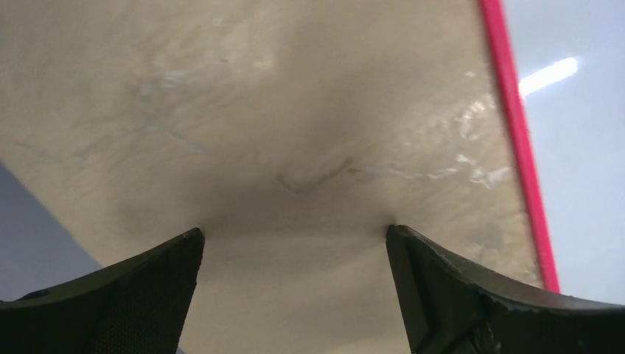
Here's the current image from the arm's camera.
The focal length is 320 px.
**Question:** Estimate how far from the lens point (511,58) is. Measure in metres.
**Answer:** Estimated at 0.117 metres.

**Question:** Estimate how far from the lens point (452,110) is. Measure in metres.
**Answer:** Estimated at 0.126 metres.

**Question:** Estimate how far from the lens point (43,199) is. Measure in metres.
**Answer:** Estimated at 0.139 metres.

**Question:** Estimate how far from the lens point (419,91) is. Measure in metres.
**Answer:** Estimated at 0.123 metres.

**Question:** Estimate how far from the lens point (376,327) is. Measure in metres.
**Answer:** Estimated at 0.177 metres.

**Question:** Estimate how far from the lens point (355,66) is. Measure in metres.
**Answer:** Estimated at 0.118 metres.

